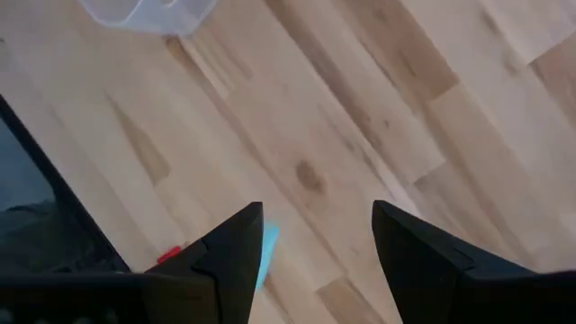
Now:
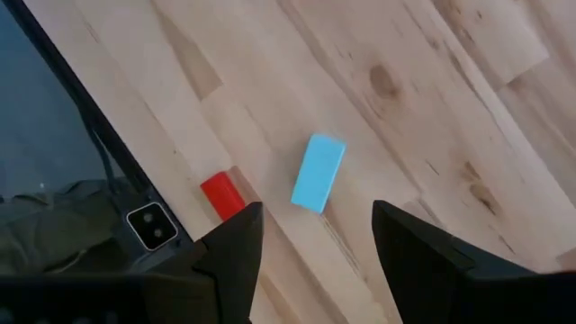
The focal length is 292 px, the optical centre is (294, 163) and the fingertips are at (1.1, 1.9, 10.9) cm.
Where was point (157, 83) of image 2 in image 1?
[117, 166]
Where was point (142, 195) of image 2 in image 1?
[109, 263]
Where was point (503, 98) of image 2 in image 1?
[410, 193]
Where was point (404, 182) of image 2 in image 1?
[330, 262]
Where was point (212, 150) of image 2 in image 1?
[167, 227]
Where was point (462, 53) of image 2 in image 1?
[374, 154]
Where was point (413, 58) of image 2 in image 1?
[332, 157]
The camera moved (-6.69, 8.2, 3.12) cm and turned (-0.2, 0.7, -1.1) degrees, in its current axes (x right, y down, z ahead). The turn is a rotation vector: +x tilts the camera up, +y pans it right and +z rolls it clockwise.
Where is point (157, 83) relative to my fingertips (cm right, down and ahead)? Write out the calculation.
Match in image 1: (117, 166)
Lens distortion: small
With the camera's turn undone = (117, 166) rotated by (0.2, -0.7, 1.1) degrees = (112, 162)
Parallax in y = 162 − 83 = 79 px
Pixels from centre = 162 − 163 = -1 px
Depth = (focal length × move down − pixels from centre × move ahead) / parallax = (292 × 8.2 − (-1) × 3.12) / 79 = (2394.4 − (-3.12)) / 79 = 2397.52 / 79 = 30.3 cm
Right of the camera = (x − centre x) × depth / focal length = (157 − 294) × 30.3 / 292 = -14.2 cm
Down from the camera = (y − centre y) × depth / focal length = (83 − 163) × 30.3 / 292 = -8.3 cm
Offset = (right, down, depth) − fingertips = (-14.2, -8.3, 30.3) − (1.1, 1.9, 10.9) = (-15.3, -10.2, 19.4) cm
Between the fingers? no
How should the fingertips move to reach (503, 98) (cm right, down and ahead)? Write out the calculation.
Match in image 1: (410, 193)
Lens distortion: small
With the camera's turn undone = (410, 193) rotated by (0.2, -0.7, 1.1) degrees = (405, 194)
Parallax in x = 405 − 503 = -98 px
Pixels from centre = 405 − 294 = 111 px
Depth = (focal length × move right − pixels from centre × move ahead) / parallax = (292 × (-6.69) − 111 × 3.12) / (-98) = (-1953.48 − 346.32) / (-98) = -2299.8 / (-98) = 23.5 cm
Right of the camera ≈ 17.1 cm
Down from the camera ≈ -5.3 cm
Offset = (right, down, depth) − fingertips = (17.1, -5.3, 23.5) − (1.1, 1.9, 10.9) = (16.0, -7.2, 12.6) cm
Between the fingers? no
